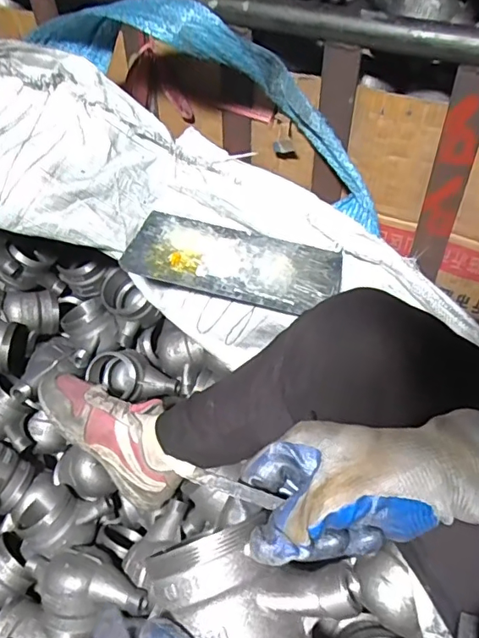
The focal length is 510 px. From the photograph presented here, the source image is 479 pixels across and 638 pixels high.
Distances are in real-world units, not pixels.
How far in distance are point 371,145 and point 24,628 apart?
0.70 meters

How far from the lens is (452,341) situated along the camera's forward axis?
44.0cm

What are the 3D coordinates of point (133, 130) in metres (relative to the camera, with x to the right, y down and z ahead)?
(-0.121, -0.215, 0.581)

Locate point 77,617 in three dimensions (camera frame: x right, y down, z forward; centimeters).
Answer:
(-18.3, 33.7, 57.4)

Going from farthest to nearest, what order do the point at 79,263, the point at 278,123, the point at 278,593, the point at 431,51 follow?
the point at 79,263, the point at 278,123, the point at 431,51, the point at 278,593

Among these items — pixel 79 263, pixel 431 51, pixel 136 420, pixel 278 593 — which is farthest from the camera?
pixel 79 263

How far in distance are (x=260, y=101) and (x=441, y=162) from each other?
220 mm

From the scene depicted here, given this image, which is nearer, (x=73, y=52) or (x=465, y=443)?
(x=465, y=443)

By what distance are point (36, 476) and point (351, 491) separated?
2.018ft

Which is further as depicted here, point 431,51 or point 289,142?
point 289,142

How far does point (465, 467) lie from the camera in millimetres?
278

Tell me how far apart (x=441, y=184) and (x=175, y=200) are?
305mm

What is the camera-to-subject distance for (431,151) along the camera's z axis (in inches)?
21.98

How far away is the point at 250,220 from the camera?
0.61 meters

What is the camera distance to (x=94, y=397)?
68.5 cm

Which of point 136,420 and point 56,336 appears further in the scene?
point 56,336

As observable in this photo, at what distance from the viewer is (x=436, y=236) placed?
62.3cm

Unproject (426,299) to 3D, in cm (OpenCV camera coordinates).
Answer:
(20.4, -2.1, 55.3)

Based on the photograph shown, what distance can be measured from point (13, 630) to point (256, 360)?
43.9cm

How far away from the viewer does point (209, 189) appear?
60.1 cm

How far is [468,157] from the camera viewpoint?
54.1 centimetres

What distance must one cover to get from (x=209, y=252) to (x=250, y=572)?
0.37m

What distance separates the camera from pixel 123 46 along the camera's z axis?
636 mm
